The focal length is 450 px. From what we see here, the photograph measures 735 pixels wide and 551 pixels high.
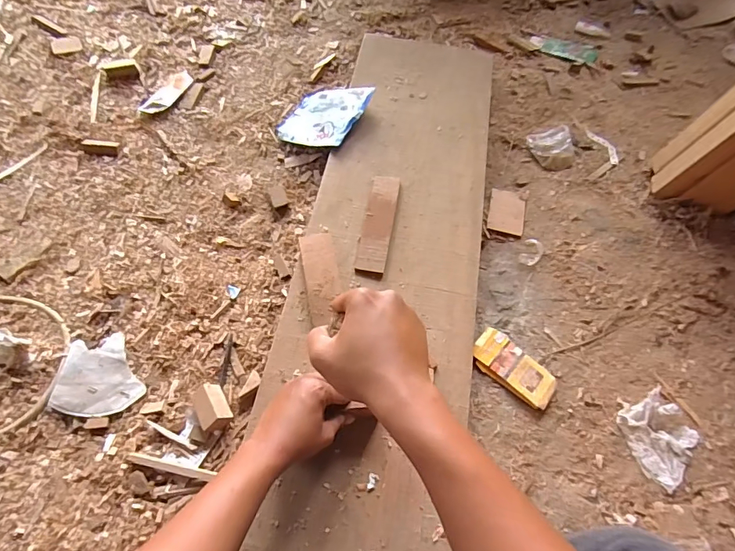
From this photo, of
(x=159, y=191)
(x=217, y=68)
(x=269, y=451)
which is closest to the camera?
(x=269, y=451)

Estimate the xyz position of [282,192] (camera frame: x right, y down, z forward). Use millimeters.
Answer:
(-158, -154, 823)

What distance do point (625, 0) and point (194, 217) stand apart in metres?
1.21

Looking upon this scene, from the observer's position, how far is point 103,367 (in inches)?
24.84

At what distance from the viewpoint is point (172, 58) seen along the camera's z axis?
98.6 centimetres

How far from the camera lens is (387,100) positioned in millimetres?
867

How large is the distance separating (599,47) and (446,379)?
0.90 metres

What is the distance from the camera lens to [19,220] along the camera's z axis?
2.481 feet

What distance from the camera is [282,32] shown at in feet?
3.48

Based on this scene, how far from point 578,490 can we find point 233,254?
620 millimetres

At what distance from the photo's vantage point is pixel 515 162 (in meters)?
0.88

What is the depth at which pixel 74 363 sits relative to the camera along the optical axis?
0.63 metres

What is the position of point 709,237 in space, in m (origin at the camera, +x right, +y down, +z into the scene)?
(0.586, -0.065, 0.793)

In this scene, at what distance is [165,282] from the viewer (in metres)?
0.72

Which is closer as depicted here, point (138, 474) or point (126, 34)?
point (138, 474)

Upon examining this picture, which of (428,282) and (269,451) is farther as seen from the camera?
(428,282)

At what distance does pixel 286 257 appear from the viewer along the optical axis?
2.446ft

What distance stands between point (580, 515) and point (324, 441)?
35.1 cm

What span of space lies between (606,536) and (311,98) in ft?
2.80

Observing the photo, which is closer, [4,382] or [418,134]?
[4,382]

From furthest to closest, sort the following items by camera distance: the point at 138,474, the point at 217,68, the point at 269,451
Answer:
the point at 217,68 > the point at 138,474 > the point at 269,451

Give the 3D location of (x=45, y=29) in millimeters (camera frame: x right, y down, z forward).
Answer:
(-730, -557, 991)

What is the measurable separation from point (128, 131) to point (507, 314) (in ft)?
2.58
